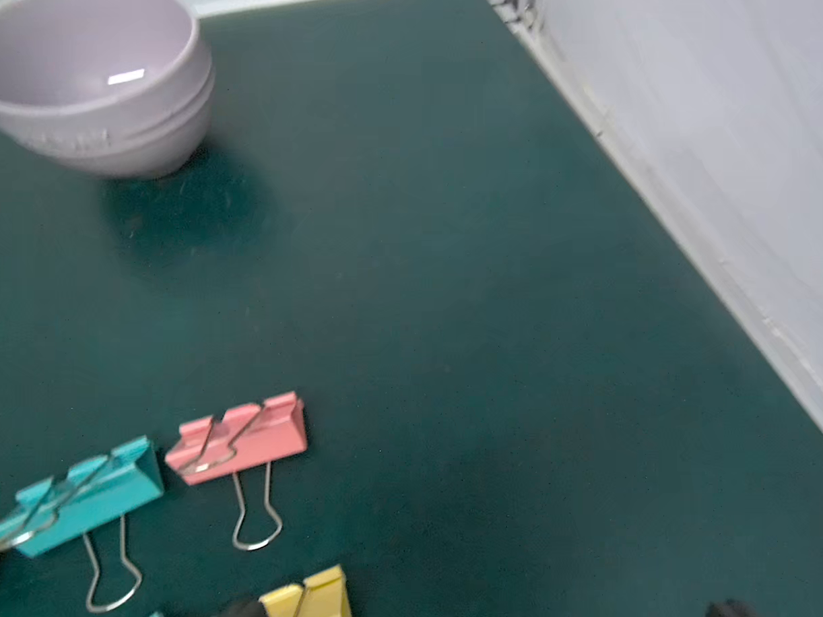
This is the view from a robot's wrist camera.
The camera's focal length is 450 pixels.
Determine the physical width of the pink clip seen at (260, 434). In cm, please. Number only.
2.9
